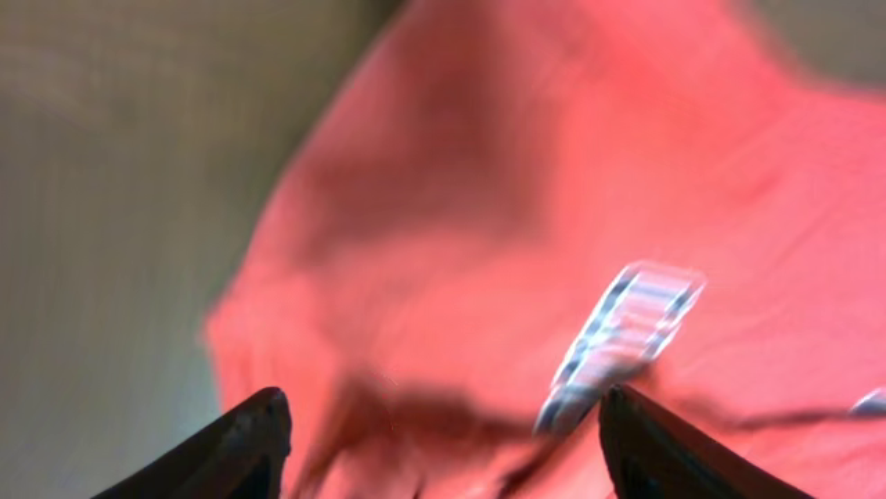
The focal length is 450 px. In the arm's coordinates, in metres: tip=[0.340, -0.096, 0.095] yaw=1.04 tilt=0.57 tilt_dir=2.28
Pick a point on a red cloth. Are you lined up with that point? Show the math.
Red cloth: pixel (561, 139)
Going straight down, the gripper lands at: (393, 345)
Error right in the picture: about 0.079 m
Error up in the picture: about 0.099 m
Picture right, in the arm's axes = (cos(yaw), sin(yaw)) = (cos(1.04), sin(1.04)) = (0.506, 0.862)
Picture up, in the arm's axes = (-sin(yaw), cos(yaw)) = (-0.862, 0.506)
Move = error right * picture right + error up * picture up = 0.079 * (0.506, 0.862) + 0.099 * (-0.862, 0.506) = (-0.045, 0.118) m
Target = tip + move = (0.340, -0.096) + (-0.045, 0.118) = (0.295, 0.022) m
Length of the move = sqrt((-0.045)^2 + 0.118^2) = 0.126 m
Lined up (within 0.02 m)? 0.126 >= 0.02, so no
